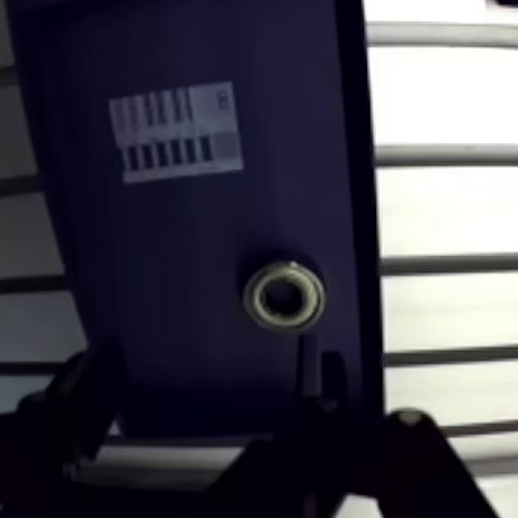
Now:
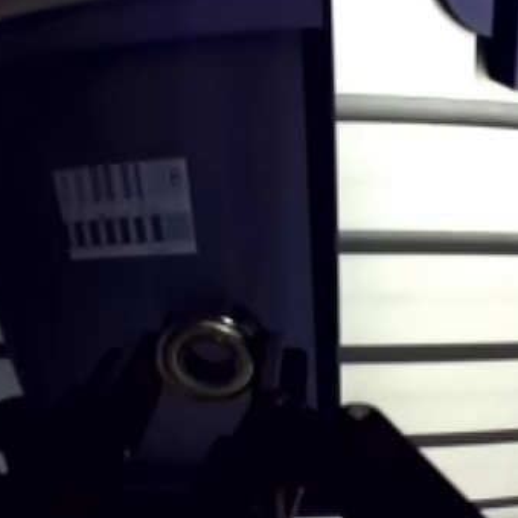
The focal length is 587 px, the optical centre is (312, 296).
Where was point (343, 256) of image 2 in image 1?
[380, 171]
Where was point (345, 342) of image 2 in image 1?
[384, 254]
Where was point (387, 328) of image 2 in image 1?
[422, 239]
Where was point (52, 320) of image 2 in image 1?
[107, 245]
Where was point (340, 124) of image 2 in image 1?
[371, 49]
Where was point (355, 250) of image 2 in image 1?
[389, 165]
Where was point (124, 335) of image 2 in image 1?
[176, 255]
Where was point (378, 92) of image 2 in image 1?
[402, 19]
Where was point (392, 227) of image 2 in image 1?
[421, 142]
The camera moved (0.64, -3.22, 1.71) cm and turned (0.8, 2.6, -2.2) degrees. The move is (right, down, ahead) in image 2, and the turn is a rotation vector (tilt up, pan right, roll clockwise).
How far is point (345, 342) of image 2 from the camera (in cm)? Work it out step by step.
Same point in image 1: (384, 254)
Lens distortion: small
Without the rotation = (384, 254) rotated by (-0.8, -2.6, 2.2) degrees = (358, 265)
Shift in y = 265 − 342 = -77 px
Pixels from centre = 265 − 296 = -31 px
Depth = (focal length × move down − pixels from centre × move ahead) / shift = (587 × (-3.22) − (-31) × 1.71) / (-77) = (-1890.14 − (-53.01)) / (-77) = -1837.13 / (-77) = 23.9 cm
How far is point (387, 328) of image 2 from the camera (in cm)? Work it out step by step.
Same point in image 1: (422, 239)
Lens distortion: small
Without the rotation = (422, 239) rotated by (-0.8, -2.6, 2.2) degrees = (396, 251)
Shift in y = 251 − 328 = -77 px
Pixels from centre = 251 − 296 = -45 px
Depth = (focal length × move down − pixels from centre × move ahead) / shift = (587 × (-3.22) − (-45) × 1.71) / (-77) = (-1890.14 − (-76.95)) / (-77) = -1813.19 / (-77) = 23.5 cm
